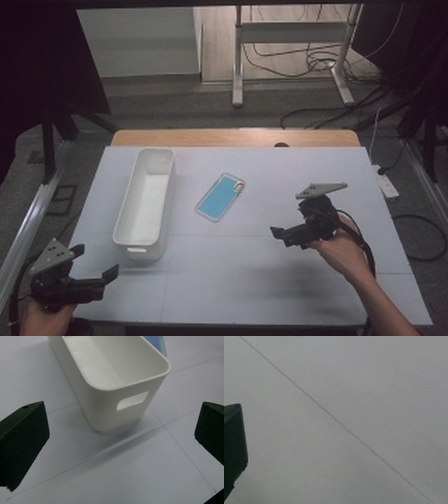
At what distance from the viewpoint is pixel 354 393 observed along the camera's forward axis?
8.52 inches

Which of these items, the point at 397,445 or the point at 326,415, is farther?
the point at 326,415

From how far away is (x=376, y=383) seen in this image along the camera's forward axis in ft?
0.71

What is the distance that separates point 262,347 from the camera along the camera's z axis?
25.3 cm

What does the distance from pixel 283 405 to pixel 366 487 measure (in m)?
0.10

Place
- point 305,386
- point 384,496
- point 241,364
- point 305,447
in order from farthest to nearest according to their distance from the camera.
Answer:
point 241,364 → point 305,386 → point 305,447 → point 384,496

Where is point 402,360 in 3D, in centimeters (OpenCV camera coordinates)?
(5.8, -5.1, 22.1)

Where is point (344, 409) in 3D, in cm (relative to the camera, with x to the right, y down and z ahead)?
(0.7, -0.9, 21.2)

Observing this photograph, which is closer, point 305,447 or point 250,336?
point 305,447

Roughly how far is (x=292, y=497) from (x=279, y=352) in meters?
0.13

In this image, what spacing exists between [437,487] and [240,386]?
183mm

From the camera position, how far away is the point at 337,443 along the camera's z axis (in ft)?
0.66

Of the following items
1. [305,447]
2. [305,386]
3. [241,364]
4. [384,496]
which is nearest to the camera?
[384,496]

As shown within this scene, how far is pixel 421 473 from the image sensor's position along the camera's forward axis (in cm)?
18.3

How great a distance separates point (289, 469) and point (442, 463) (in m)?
0.11

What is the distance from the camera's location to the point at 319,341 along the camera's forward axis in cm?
24.5

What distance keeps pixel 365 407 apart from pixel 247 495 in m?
0.11

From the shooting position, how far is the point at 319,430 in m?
0.21

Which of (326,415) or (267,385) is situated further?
(267,385)

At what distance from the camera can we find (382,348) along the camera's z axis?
22.9 centimetres

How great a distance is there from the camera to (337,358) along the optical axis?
0.765 feet

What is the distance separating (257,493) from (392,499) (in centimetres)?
9.7

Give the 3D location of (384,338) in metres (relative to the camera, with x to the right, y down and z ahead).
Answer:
(0.044, -0.074, 0.233)
